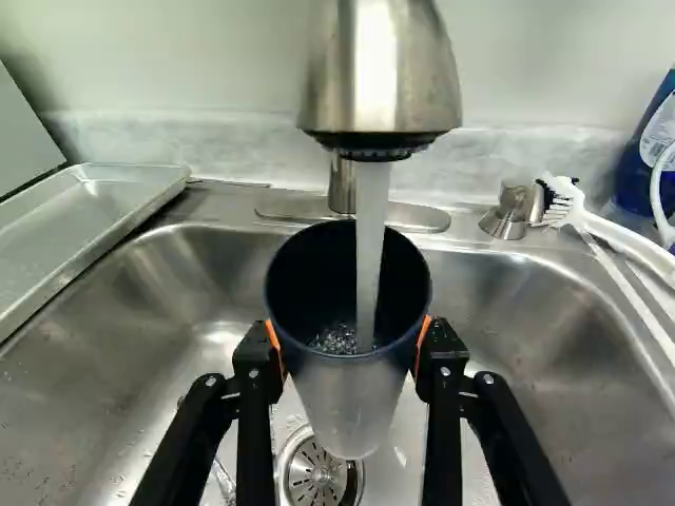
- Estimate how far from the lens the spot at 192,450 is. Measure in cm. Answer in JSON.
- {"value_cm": 9.3}
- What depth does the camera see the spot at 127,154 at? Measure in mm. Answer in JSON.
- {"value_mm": 417}
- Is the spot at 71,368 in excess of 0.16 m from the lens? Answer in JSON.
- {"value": true}
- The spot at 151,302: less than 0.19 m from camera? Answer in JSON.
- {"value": false}
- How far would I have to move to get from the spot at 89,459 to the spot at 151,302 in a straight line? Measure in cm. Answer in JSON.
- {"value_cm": 18.7}
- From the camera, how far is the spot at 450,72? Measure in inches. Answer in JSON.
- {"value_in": 2.8}
